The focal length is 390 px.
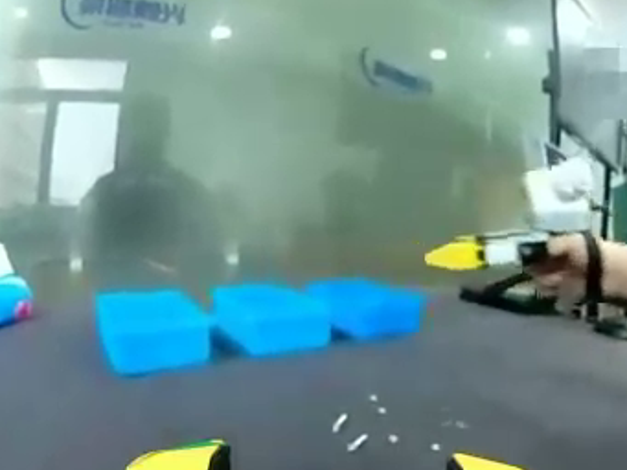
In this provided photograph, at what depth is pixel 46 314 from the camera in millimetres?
509

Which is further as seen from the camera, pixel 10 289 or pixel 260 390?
pixel 10 289

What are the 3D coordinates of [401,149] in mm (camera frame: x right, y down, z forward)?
(209, -211, 915)

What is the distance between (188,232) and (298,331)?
32.1 centimetres

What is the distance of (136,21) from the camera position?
22.51 inches

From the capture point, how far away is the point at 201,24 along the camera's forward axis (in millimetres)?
636

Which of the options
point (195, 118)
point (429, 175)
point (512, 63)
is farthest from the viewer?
point (512, 63)

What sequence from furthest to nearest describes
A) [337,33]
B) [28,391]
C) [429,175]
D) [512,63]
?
1. [512,63]
2. [429,175]
3. [337,33]
4. [28,391]

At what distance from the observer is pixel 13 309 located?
0.43m

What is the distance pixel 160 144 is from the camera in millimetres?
629

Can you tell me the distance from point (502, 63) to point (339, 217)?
2.787 ft

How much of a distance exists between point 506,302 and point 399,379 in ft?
1.59

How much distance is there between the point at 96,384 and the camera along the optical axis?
0.32 meters

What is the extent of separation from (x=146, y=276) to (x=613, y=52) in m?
1.55

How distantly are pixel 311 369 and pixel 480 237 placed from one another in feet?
0.78

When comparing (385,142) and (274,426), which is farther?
(385,142)

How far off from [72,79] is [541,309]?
1.01 m

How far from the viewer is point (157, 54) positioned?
1.977 feet

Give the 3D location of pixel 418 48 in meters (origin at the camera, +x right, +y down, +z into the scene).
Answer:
(0.261, -0.498, 0.915)

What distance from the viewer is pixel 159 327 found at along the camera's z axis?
364mm

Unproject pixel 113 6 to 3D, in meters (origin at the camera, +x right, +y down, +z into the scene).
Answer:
(-0.360, -0.421, 0.542)

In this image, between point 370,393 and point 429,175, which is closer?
point 370,393

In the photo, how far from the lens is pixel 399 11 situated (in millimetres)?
873
